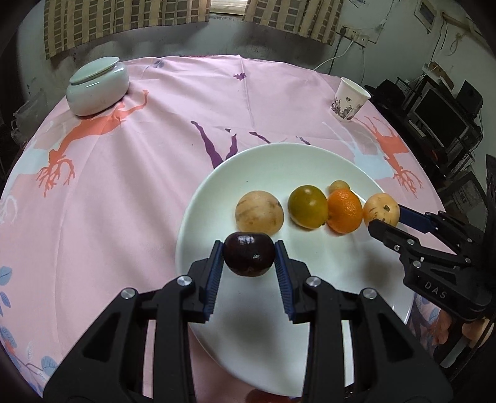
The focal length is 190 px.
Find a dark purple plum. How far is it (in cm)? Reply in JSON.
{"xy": [249, 254], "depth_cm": 10.8}
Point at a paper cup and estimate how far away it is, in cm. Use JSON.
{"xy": [350, 101], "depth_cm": 30.4}
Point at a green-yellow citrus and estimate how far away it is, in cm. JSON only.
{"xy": [307, 207], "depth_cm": 16.4}
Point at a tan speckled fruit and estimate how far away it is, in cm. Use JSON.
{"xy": [259, 212], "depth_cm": 15.1}
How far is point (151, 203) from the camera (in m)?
0.172
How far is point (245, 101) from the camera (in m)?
0.312
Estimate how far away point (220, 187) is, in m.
0.169
